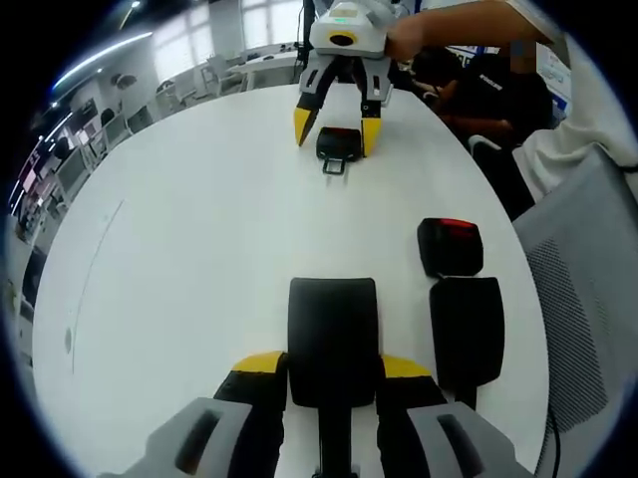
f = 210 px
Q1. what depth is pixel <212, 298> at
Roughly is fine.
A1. About 6 in.

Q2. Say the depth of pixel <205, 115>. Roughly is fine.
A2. The camera is 14 in from pixel <205, 115>.

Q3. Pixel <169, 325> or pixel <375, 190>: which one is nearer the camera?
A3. Pixel <169, 325>, it seems.

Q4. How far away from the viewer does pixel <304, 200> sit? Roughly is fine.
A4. Roughly 8 in.

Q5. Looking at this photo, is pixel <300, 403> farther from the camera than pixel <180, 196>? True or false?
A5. False

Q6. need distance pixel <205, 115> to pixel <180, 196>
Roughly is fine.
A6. Straight line: 13 in.

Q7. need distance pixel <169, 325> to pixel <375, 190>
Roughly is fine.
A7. Around 9 in.

